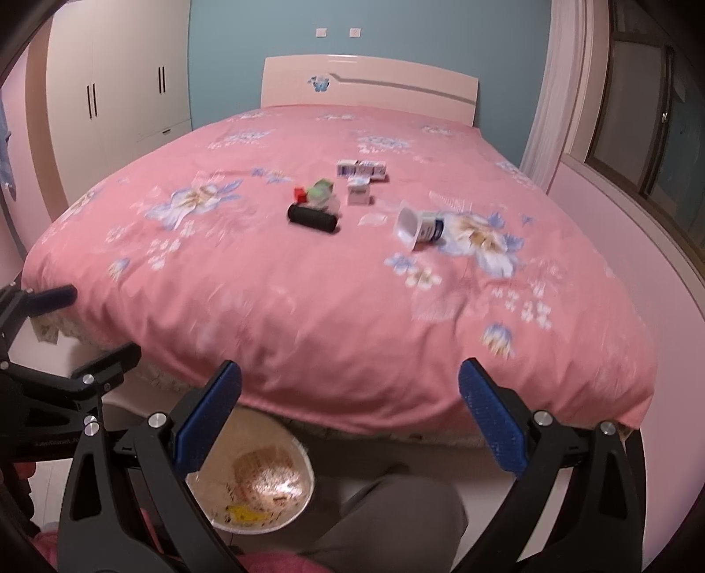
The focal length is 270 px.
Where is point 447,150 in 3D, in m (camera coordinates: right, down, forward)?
(0.418, -0.590, 0.991)

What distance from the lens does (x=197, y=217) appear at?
441 millimetres

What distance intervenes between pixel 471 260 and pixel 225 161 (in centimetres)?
73.7

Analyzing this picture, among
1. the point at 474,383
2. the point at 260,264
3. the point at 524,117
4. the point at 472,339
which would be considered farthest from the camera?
the point at 524,117

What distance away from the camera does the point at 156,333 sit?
0.32 metres

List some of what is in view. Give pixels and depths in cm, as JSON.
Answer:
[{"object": "lined paper bin", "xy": [255, 481], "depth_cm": 55.2}, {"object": "black cylinder", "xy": [313, 219], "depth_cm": 43.7}, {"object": "headboard", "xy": [368, 86], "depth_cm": 170.5}, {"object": "white yogurt cup", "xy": [416, 225], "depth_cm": 40.4}]

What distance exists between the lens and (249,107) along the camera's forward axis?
6.367 feet

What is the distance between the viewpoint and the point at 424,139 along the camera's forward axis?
1.12 metres

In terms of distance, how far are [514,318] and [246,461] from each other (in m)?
0.71

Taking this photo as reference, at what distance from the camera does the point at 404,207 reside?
0.41m

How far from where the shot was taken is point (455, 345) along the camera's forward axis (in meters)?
0.31

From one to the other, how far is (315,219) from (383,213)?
138 mm

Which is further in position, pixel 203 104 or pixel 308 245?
pixel 203 104

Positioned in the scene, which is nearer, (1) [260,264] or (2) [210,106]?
(1) [260,264]

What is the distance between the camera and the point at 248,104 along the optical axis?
6.304 ft

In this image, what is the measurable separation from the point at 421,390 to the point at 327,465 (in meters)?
0.49

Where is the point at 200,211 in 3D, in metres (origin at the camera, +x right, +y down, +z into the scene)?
(-0.298, -0.156, 0.467)

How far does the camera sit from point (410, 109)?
178.1 cm
